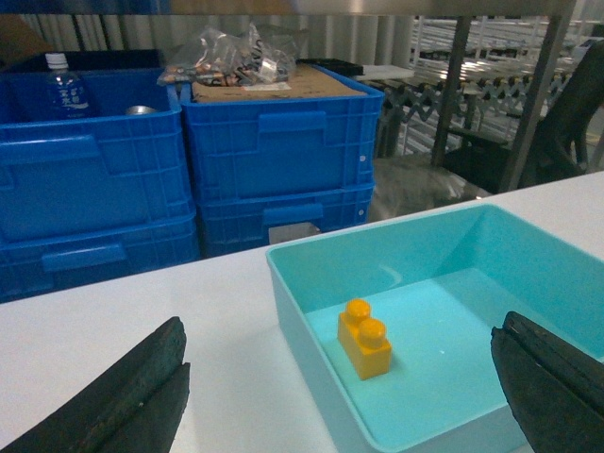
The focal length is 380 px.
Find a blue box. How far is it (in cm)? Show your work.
Pixel: (281, 146)
Opposite edges: (189, 144), (375, 123)
Size in the image = sqrt((375 - 189)^2 + (144 - 123)^2) = 187 px
Actual size ≈ 30.1 cm
Depth = focal length * actual size / size in the image = 380 * 30.1 / 187 = 61.2 cm
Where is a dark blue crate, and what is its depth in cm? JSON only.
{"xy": [68, 261], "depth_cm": 52.8}
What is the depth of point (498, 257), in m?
0.497
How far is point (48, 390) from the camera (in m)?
0.371
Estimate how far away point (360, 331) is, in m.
0.358
